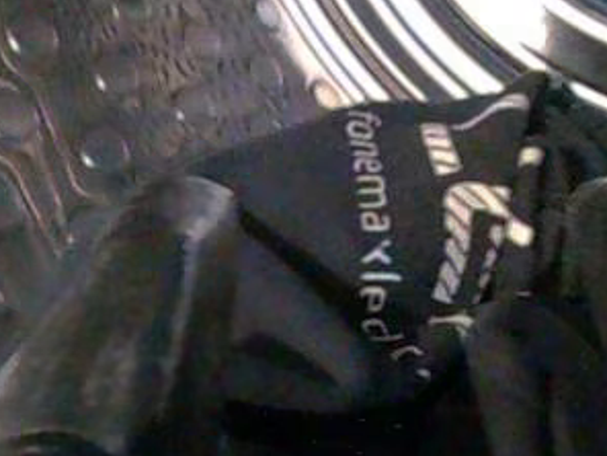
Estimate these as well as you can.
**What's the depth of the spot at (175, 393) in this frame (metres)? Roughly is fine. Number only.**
0.06

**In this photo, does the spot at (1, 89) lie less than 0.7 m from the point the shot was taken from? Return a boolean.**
true

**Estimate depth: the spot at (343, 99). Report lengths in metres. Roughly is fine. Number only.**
0.49

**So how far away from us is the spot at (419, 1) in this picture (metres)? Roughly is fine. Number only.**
0.49

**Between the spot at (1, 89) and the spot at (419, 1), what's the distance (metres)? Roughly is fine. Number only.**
0.25

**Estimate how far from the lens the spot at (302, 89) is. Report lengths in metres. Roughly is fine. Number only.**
0.49

